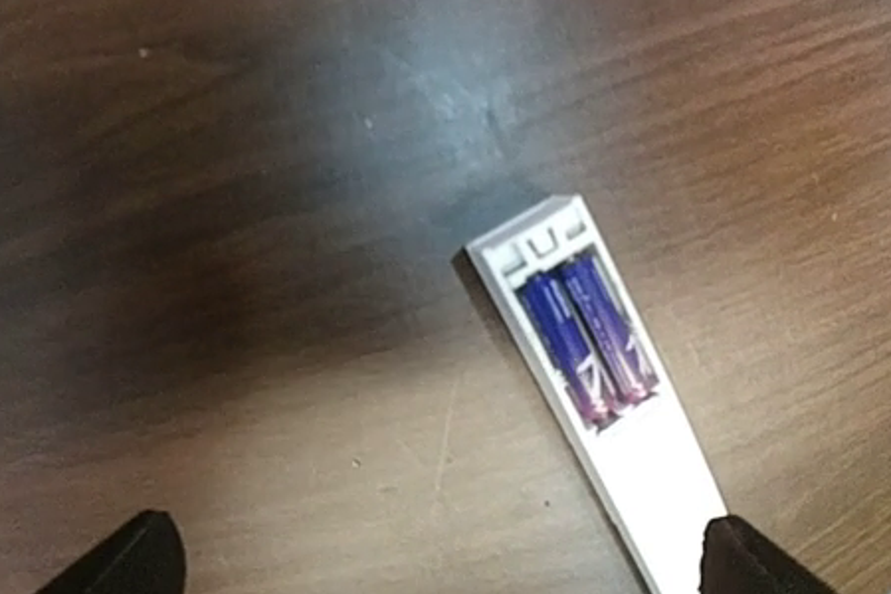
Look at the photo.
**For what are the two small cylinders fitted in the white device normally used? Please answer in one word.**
Power

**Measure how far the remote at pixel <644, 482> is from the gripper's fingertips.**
about 9.8cm

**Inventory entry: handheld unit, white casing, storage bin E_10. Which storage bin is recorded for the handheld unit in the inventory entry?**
Storage bin E_10

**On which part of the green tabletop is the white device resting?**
The tabletop is not green; it is brown with a wood-grain appearance, and the device rests towards its right side.

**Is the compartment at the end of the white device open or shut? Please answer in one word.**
Open

